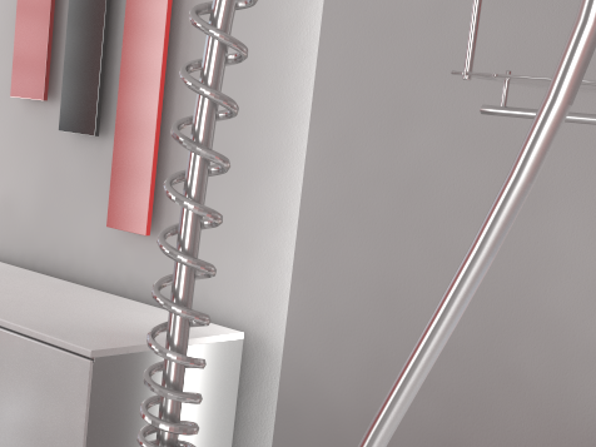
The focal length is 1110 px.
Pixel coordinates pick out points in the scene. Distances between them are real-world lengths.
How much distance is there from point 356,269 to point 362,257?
0.13 feet

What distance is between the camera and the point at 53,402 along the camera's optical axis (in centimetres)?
299

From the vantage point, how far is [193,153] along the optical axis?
1.93 ft

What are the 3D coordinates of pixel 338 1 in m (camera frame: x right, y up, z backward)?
(0.10, 0.58, -2.96)

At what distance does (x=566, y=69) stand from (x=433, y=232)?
233 cm

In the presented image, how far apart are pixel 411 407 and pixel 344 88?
0.84 metres

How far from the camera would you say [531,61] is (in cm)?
262

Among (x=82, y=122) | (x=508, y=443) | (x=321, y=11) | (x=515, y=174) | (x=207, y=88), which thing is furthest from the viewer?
(x=82, y=122)

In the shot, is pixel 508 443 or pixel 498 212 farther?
pixel 508 443

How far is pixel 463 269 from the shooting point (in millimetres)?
487

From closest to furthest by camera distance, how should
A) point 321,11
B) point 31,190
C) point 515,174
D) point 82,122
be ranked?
point 515,174, point 321,11, point 82,122, point 31,190

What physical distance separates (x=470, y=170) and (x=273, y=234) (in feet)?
2.74

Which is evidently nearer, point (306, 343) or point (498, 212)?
point (498, 212)

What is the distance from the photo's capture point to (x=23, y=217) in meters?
4.16

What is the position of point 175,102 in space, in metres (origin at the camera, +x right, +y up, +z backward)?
(-0.40, 0.40, -3.64)

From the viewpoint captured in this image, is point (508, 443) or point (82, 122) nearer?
point (508, 443)

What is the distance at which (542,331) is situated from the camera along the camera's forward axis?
102 inches

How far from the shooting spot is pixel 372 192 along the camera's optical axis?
2897 mm

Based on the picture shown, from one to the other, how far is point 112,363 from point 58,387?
0.17 metres

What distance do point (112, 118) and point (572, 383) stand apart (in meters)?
1.94

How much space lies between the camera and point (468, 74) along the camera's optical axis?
145cm

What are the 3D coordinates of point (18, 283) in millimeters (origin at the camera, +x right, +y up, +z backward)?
(-955, -204, -3726)

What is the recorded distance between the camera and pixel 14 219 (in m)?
4.19
